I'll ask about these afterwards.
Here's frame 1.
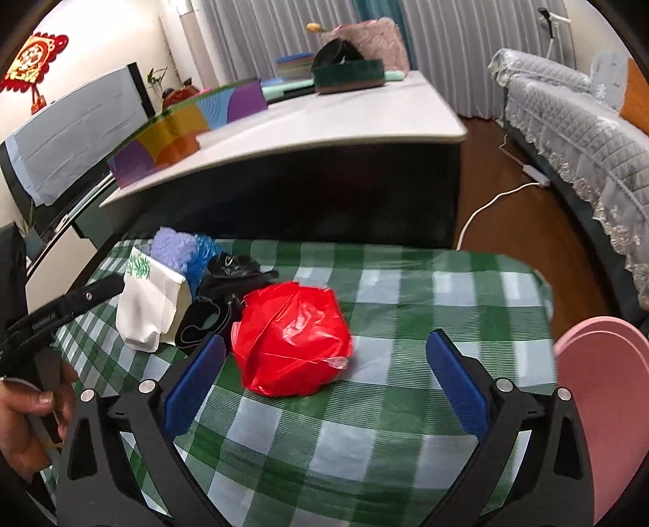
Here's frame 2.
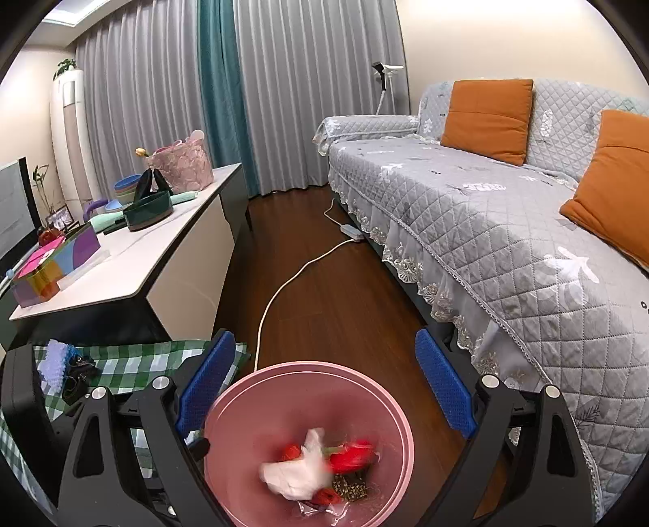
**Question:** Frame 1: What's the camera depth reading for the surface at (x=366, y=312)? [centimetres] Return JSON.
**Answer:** {"estimate_cm": 17.2}

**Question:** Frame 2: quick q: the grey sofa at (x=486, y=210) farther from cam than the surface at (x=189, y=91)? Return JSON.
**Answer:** {"estimate": false}

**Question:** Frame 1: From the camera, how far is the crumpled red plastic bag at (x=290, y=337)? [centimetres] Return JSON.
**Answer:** {"estimate_cm": 14.0}

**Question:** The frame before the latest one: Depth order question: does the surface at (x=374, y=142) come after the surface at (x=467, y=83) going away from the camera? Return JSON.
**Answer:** {"estimate": false}

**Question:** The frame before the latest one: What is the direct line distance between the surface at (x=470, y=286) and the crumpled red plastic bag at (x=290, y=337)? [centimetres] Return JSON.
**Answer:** {"estimate_cm": 13.3}

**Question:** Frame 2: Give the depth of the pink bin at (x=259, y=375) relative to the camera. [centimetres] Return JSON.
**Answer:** {"estimate_cm": 30.5}

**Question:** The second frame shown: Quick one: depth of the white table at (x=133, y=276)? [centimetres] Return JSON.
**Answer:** {"estimate_cm": 29.8}

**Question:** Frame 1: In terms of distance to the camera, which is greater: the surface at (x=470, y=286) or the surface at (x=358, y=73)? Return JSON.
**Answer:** {"estimate": "surface at (x=358, y=73)"}

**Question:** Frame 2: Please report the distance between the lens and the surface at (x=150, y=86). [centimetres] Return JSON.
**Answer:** {"estimate_cm": 128.6}

